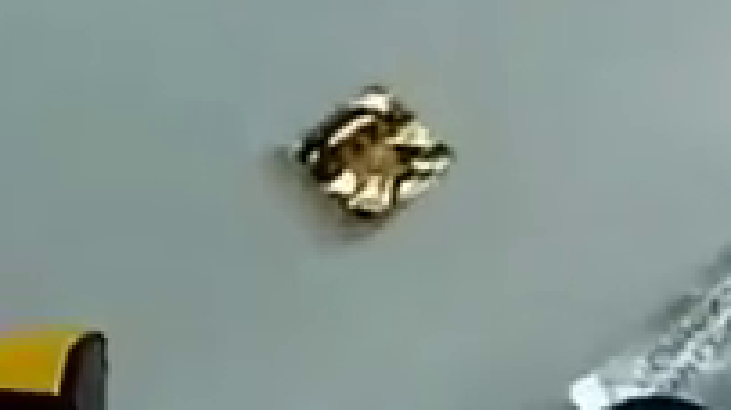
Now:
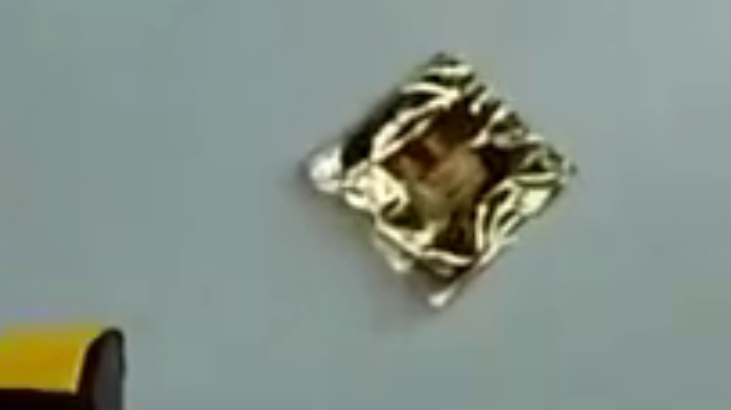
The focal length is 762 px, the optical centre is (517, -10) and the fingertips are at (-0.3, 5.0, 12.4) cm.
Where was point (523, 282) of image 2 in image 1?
[421, 225]
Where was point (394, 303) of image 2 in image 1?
[332, 235]
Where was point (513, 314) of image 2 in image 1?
[412, 247]
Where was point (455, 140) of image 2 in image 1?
[380, 138]
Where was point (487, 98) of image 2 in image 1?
[403, 113]
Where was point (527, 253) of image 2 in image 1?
[424, 207]
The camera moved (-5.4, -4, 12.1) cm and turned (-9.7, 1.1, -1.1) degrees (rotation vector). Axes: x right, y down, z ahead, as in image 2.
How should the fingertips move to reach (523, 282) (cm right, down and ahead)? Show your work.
Match in image 1: (421, 225)
Lens distortion: significant, but it mostly cancels in the depth
With the camera's turn undone = (421, 225) rotated by (9.7, -1.1, 1.1) degrees = (407, 88)
Parallax in y = 88 − 282 = -194 px
Pixels from centre = 88 − (-10) = 98 px
Depth = (focal length × move down − pixels from centre × move ahead) / parallax = (762 × (-4) − 98 × 12.1) / (-194) = (-3048 − 1185.8) / (-194) = -4233.8 / (-194) = 21.8 cm
Right of the camera ≈ 0.2 cm
Down from the camera ≈ 8.8 cm
Offset = (right, down, depth) − fingertips = (0.2, 8.8, 21.8) − (-0.3, 5.0, 12.4) = (0.5, 3.8, 9.4) cm
Between the fingers? no
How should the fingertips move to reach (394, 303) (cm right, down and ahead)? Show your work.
Match in image 1: (332, 235)
Lens distortion: significant, but it mostly cancels in the depth
With the camera's turn undone = (332, 235) rotated by (9.7, -1.1, 1.1) degrees = (320, 96)
Parallax in y = 96 − 303 = -207 px
Pixels from centre = 96 − (-10) = 106 px
Depth = (focal length × move down − pixels from centre × move ahead) / parallax = (762 × (-4) − 106 × 12.1) / (-207) = (-3048 − 1282.6) / (-207) = -4330.6 / (-207) = 20.9 cm
Right of the camera ≈ -3.6 cm
Down from the camera ≈ 9.2 cm
Offset = (right, down, depth) − fingertips = (-3.6, 9.2, 20.9) − (-0.3, 5.0, 12.4) = (-3.3, 4.2, 8.5) cm
Between the fingers? no
